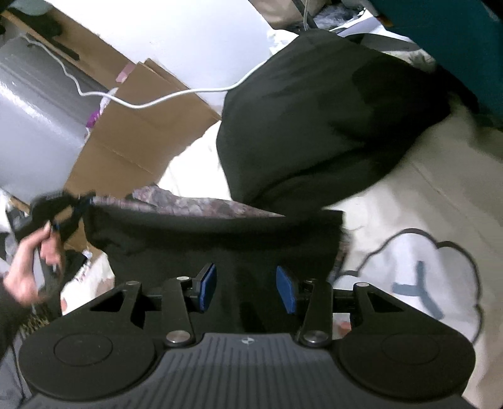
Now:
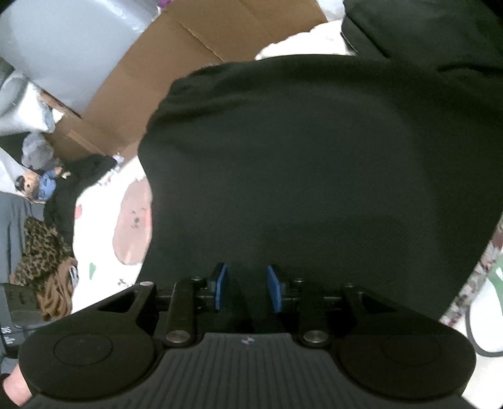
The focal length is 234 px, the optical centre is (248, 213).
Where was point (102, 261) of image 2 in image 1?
hidden
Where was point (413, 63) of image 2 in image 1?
[248, 188]
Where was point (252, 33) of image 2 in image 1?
[162, 144]
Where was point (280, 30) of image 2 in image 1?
[184, 136]
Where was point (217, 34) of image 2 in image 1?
[135, 150]
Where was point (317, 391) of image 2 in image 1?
on the gripper
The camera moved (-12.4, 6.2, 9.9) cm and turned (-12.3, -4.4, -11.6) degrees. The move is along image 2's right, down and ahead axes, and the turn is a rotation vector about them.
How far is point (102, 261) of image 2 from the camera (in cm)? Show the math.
In image 1: hidden, so can't triangulate
Depth by eye ~ 42.8 cm
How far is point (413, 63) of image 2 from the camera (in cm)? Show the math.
In image 1: (248, 188)
Lens distortion: too large to triangulate
Depth by eye ~ 14.2 cm
